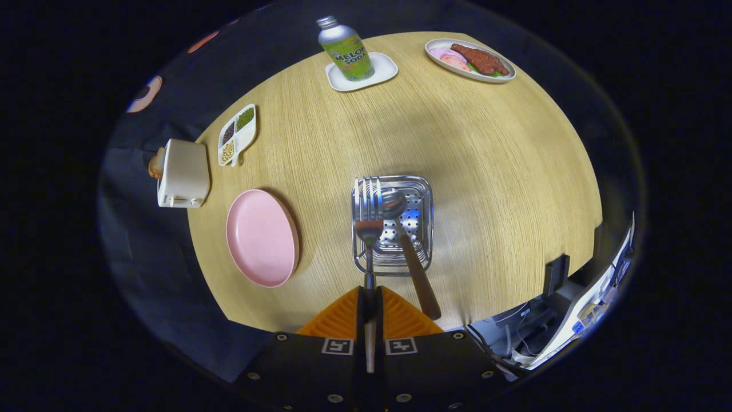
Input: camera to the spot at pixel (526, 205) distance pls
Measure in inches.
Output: About 8.7 inches.
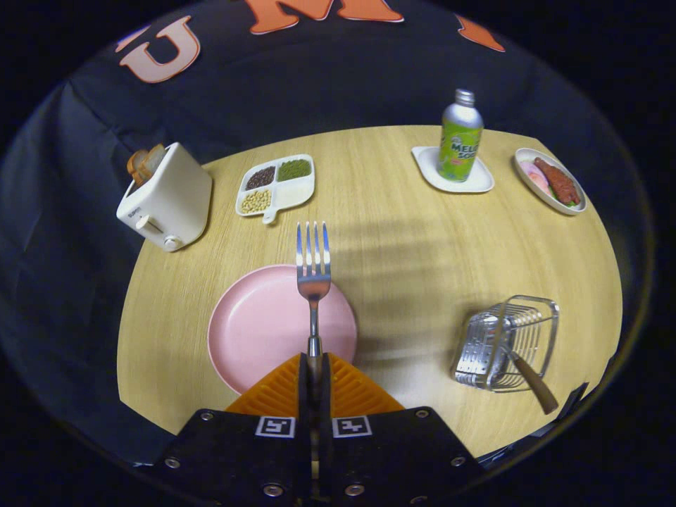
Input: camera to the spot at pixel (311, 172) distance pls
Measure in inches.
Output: About 16.3 inches.
